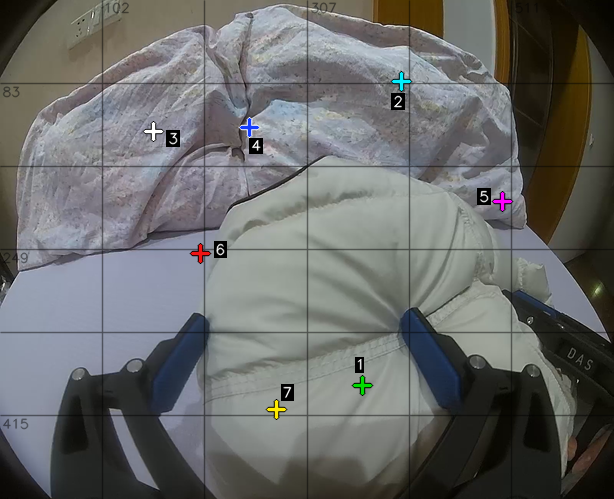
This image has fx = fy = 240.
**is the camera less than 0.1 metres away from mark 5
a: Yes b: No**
b: No

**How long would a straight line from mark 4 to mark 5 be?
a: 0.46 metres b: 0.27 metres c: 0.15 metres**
a: 0.46 metres

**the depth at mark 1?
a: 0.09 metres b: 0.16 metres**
a: 0.09 metres

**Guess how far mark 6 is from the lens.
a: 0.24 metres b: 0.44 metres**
a: 0.24 metres

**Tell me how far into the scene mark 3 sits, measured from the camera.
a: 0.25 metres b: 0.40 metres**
a: 0.25 metres

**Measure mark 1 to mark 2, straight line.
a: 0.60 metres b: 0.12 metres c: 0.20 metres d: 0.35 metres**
d: 0.35 metres

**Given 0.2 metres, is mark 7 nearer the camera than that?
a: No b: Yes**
b: Yes

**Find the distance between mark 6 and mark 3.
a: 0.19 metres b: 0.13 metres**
a: 0.19 metres

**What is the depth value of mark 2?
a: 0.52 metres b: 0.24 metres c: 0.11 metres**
b: 0.24 metres

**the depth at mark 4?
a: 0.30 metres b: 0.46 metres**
a: 0.30 metres

